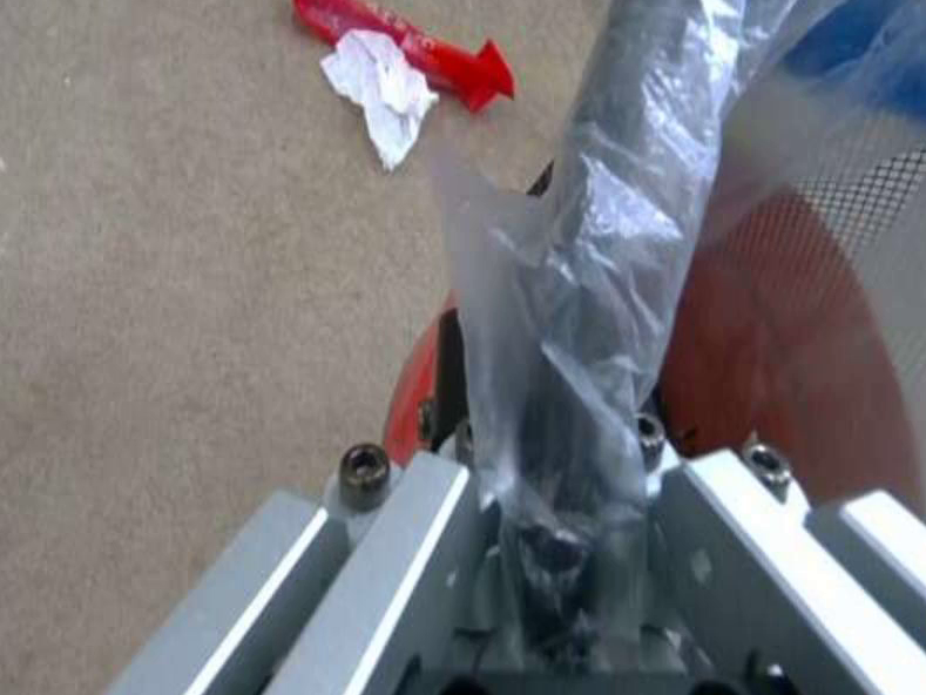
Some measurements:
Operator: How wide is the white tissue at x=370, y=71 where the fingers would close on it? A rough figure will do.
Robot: 6 centimetres
